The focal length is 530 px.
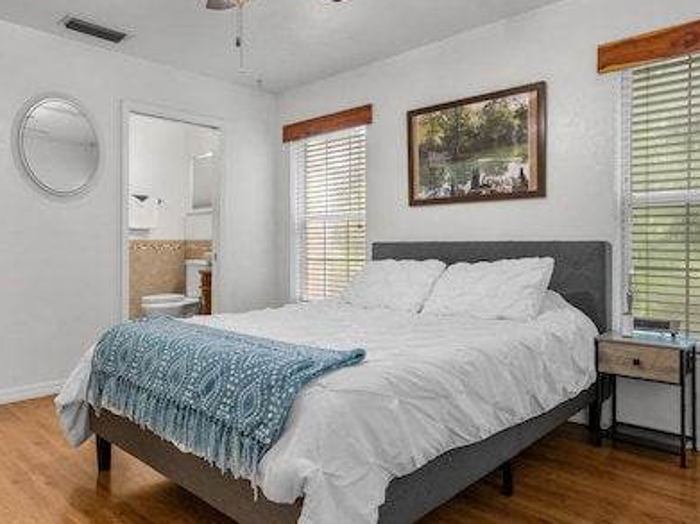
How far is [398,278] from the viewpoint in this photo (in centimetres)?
347

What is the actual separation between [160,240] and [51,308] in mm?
2708

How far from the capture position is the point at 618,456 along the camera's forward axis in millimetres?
2762

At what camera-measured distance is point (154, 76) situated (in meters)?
4.22

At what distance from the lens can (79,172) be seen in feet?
12.6

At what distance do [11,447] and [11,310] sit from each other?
1.15 m

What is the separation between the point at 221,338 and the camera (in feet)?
6.59

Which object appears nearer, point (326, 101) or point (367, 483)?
point (367, 483)

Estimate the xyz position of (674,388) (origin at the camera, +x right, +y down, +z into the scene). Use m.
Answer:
(1.73, 0.68, 2.88)

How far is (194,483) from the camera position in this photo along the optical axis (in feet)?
6.20

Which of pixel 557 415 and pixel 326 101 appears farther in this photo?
pixel 326 101

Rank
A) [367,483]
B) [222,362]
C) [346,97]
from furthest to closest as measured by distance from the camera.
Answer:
[346,97] > [222,362] > [367,483]

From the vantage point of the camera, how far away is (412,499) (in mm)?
1671

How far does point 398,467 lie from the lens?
5.15 ft

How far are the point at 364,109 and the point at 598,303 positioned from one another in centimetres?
234

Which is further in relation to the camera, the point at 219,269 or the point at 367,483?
the point at 219,269

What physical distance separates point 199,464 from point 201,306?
4049 mm

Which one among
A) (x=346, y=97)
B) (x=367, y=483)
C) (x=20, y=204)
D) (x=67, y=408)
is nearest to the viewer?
(x=367, y=483)

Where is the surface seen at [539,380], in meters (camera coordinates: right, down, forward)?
(0.83, 0.51, 2.34)

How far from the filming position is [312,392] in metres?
1.54

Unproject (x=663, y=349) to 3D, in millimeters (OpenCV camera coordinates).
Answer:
(1515, 422, 2603)

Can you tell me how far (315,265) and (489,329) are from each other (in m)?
2.59

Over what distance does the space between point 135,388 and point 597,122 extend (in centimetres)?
285
